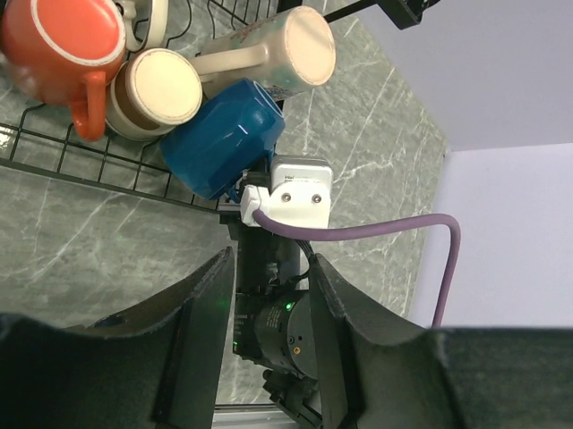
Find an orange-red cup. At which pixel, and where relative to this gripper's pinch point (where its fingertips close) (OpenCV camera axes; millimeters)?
(62,41), offset (-143, -135, 82)

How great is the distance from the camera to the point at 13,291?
32.3 cm

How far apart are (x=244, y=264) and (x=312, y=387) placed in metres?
0.111

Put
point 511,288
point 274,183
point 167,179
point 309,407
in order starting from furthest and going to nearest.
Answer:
point 511,288 → point 167,179 → point 309,407 → point 274,183

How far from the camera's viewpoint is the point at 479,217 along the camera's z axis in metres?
0.910

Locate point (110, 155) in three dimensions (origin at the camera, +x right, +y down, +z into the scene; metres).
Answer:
(-0.181, -0.064, 0.360)

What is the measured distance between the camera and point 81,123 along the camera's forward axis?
301 millimetres

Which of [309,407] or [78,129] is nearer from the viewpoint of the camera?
[309,407]

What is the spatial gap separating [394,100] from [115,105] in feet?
2.062

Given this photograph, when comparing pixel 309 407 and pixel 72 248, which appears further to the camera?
pixel 72 248

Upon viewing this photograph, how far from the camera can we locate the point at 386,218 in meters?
0.774

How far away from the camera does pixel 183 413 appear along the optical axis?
0.263ft

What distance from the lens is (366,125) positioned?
2.294ft

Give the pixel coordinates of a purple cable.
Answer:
[386,229]

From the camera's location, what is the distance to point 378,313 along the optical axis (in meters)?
0.083

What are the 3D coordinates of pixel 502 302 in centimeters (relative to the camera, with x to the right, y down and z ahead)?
(50.8, 20.1, 81.0)

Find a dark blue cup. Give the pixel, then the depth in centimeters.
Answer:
[225, 138], 32.1 centimeters

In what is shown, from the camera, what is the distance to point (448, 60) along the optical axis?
697 mm

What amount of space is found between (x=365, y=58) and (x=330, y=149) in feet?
0.698

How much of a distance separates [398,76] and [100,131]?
2.217 feet
